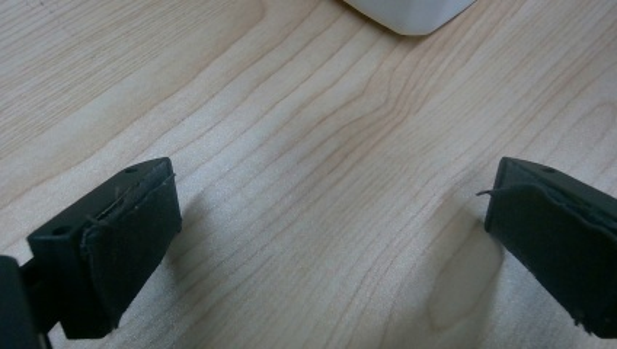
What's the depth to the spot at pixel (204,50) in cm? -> 12.5 centimeters
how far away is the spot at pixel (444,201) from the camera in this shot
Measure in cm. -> 10.4 centimeters
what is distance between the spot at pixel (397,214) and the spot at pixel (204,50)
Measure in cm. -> 9.7 centimeters
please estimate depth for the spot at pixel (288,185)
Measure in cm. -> 10.5 centimeters
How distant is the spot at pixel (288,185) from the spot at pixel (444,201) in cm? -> 5.2 centimeters
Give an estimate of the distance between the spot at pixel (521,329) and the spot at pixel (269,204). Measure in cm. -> 8.3 centimeters
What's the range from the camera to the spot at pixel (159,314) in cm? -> 9.0 centimeters
